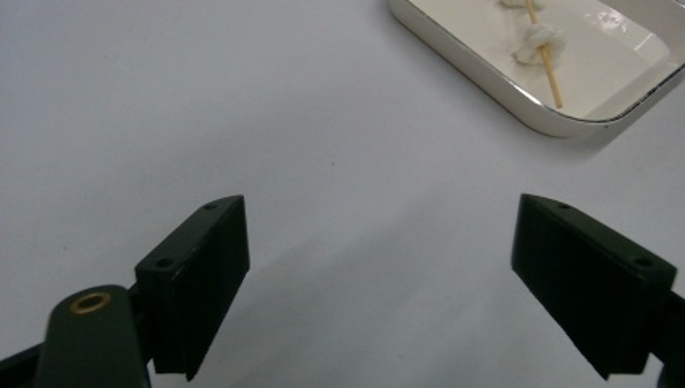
Prompt: The surface at (377, 324) is how far from the surface at (558, 290)? Tell me briefly.
Response: About 2.3 inches.

Prompt: The surface at (121, 306) is how far from the surface at (428, 80)? Tell me briefly.
Response: About 6.7 inches.

Prompt: The surface at (542, 65) is how far from the surface at (218, 371)? Tell me briefly.
Response: About 8.5 inches.

Prompt: Which one is closer up, the surface at (218, 371) or the surface at (121, 306)? Tell me briefly.
Response: Looks like the surface at (121, 306).

